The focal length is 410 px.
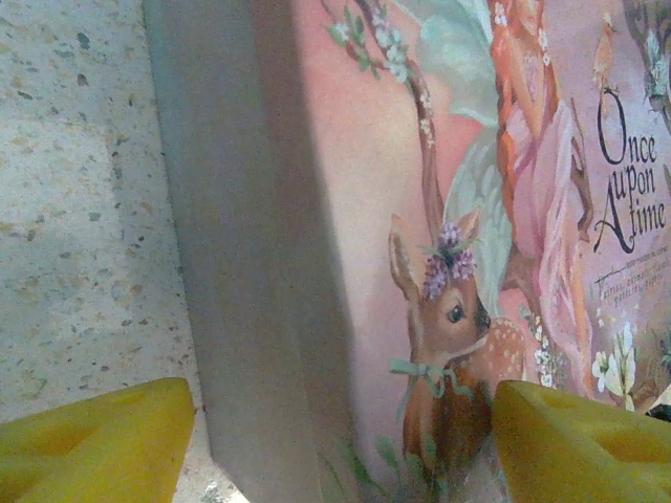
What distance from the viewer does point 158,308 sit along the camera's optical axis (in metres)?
0.130

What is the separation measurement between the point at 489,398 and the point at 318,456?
40 millimetres

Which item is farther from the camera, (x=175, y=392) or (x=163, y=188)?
(x=163, y=188)

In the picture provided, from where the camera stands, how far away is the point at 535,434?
74mm

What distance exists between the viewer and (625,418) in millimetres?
70

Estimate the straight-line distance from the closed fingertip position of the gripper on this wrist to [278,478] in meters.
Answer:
0.027

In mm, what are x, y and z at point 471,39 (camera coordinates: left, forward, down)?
(-31, 92, -48)

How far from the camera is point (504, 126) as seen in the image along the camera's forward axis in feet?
0.328

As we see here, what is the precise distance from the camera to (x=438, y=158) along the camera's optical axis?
0.272 feet

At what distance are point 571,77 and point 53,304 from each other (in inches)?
6.65

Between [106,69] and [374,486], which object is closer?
[374,486]

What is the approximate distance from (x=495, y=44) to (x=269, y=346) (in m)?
0.089

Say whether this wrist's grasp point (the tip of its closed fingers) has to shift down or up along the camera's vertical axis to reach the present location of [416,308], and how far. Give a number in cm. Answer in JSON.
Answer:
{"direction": "up", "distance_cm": 2.3}

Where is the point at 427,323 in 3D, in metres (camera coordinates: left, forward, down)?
(-0.018, 0.079, 0.014)

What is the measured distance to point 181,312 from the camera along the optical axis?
134 mm

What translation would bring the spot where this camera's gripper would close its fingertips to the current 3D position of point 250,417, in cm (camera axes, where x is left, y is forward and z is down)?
(2.4, 1.3, 0.9)

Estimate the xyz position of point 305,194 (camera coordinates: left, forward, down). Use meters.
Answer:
(0.005, 0.069, -0.010)

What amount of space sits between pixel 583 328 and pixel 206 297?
115 millimetres

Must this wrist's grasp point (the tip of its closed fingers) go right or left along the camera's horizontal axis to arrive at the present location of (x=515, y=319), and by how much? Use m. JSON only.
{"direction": "right", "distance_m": 0.043}

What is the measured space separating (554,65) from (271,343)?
0.112m

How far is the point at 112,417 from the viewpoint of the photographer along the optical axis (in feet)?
0.231

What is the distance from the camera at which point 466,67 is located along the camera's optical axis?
90mm

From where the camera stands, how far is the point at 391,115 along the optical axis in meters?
0.075
